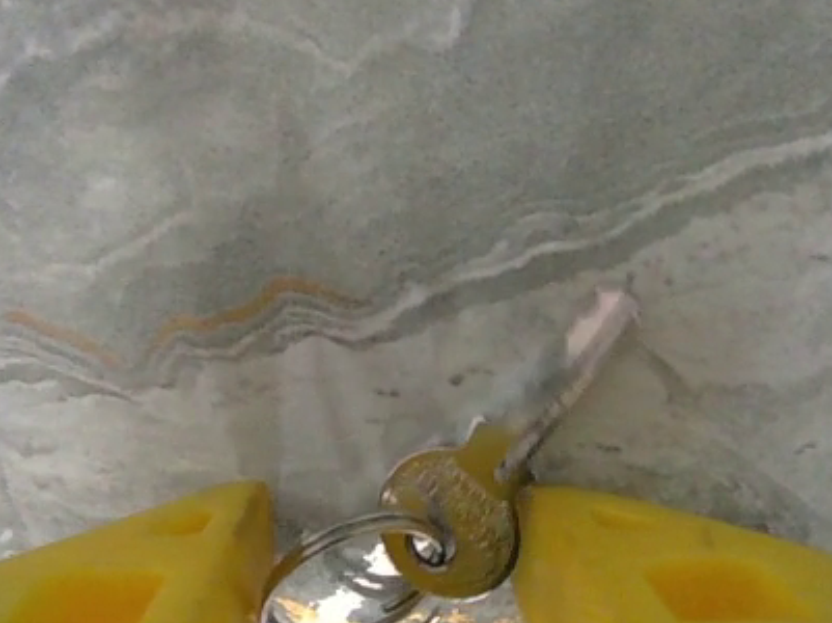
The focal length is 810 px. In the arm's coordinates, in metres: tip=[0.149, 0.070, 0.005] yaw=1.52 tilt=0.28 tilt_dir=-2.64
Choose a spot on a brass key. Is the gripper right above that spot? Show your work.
Brass key: at (461, 522)
Going straight down, the gripper lands at: (406, 517)
Error right in the picture ~ 0.007 m
Error up in the picture ~ 0.001 m
Picture right, in the arm's axes = (cos(yaw), sin(yaw)) = (cos(1.52), sin(1.52)) = (0.051, 0.999)
Picture up, in the arm's axes = (-sin(yaw), cos(yaw)) = (-0.999, 0.051)
Move = error right * picture right + error up * picture up = 0.007 * (0.051, 0.999) + 0.001 * (-0.999, 0.051) = (-0.001, 0.007) m
Goal = tip + move = (0.149, 0.070) + (-0.001, 0.007) = (0.148, 0.077) m
Length of the move = sqrt((-0.001)**2 + 0.007**2) = 0.007 m
Lined up (within 0.02 m)? 0.007 < 0.02, so yes
